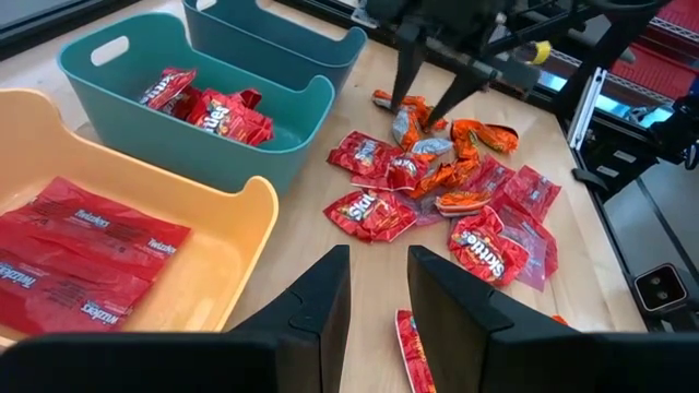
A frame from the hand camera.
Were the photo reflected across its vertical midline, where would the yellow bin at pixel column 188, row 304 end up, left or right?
right
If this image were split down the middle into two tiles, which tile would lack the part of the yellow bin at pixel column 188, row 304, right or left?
right
